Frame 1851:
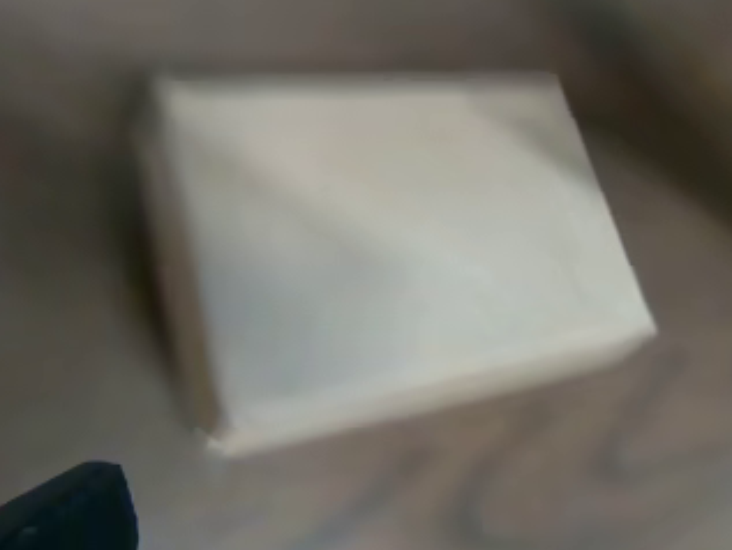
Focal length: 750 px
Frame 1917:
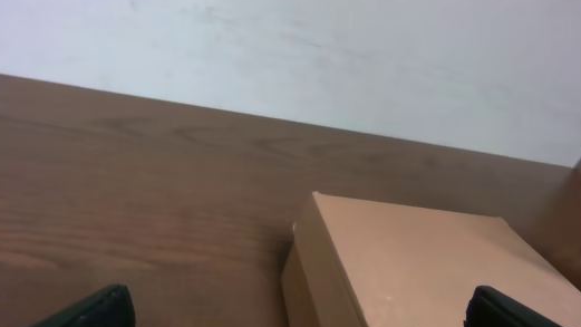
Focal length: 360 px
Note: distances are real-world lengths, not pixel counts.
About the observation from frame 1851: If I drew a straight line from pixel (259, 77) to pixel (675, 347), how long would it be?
About 31.0 centimetres.
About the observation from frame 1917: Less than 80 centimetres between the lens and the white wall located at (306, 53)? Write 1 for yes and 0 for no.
1
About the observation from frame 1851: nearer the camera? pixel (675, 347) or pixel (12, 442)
Pixel (12, 442).
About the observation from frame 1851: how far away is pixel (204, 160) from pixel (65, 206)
About 11.8 centimetres.
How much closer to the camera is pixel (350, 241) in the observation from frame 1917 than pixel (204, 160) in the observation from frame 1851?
6.4 centimetres.
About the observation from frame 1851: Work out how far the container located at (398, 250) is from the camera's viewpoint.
About 31.2 centimetres.
